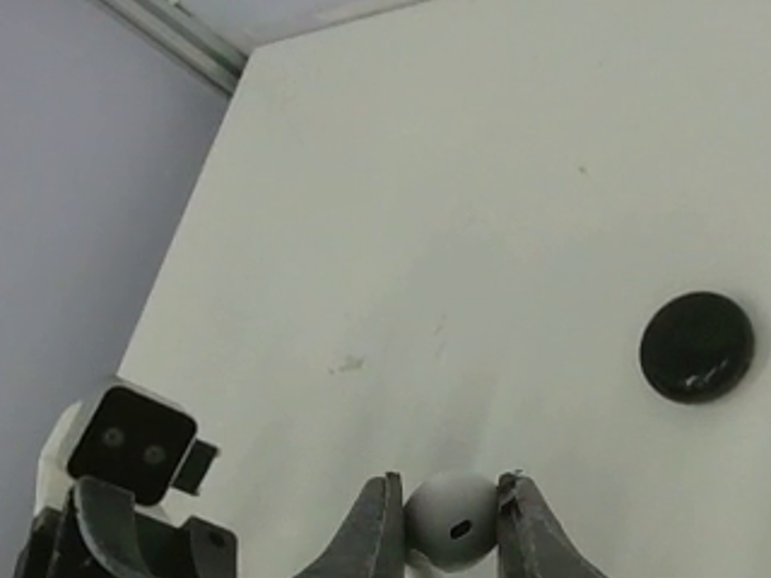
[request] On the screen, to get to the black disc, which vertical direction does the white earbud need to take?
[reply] up
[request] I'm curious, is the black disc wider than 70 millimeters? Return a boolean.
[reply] False
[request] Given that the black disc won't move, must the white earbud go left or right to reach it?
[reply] right
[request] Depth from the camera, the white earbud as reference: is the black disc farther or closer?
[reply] farther
